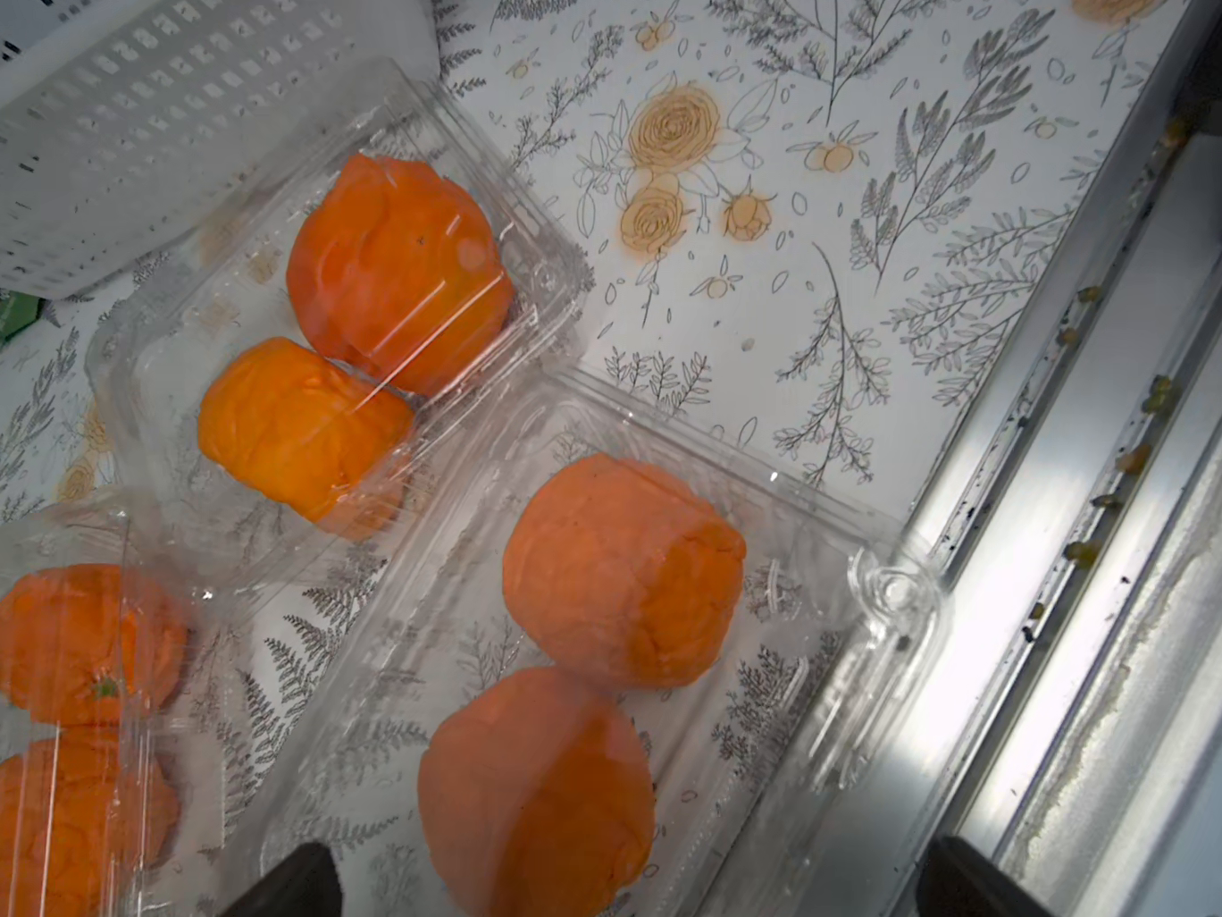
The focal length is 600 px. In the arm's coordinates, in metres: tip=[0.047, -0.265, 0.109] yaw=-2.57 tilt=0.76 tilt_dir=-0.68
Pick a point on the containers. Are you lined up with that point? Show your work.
Containers: at (887, 584)
Where the gripper would land if lowered straight down: (715, 775)
Error right in the image ~ 0.055 m
Error up in the image ~ 0.055 m
Image right, in the arm's axes = (cos(yaw), sin(yaw)) = (cos(-2.57), sin(-2.57)) = (-0.841, -0.541)
Image up, in the arm's axes = (-sin(yaw), cos(yaw)) = (0.541, -0.841)
Move = error right * image right + error up * image up = 0.055 * (-0.841, -0.541) + 0.055 * (0.541, -0.841) = (-0.016, -0.076) m
New position = tip + move = (0.047, -0.265) + (-0.016, -0.076) = (0.031, -0.341) m
Length of the move = sqrt((-0.016)**2 + (-0.076)**2) = 0.078 m
Lined up (within 0.02 m)? 0.078 >= 0.02, so no
